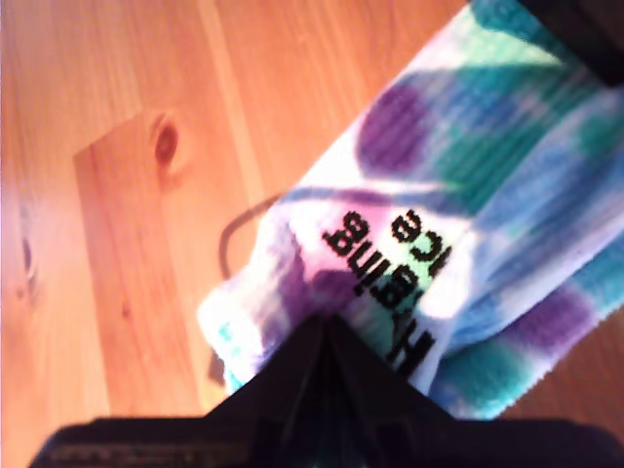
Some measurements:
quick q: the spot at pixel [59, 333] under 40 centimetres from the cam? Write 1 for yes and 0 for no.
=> 1
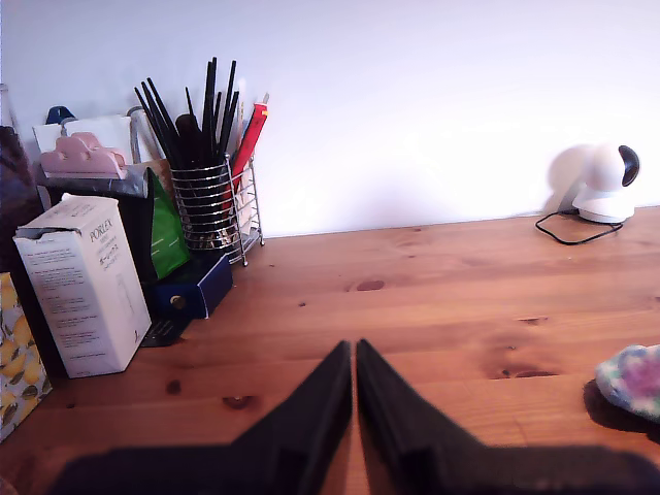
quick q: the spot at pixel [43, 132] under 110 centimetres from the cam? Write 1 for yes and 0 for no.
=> 1
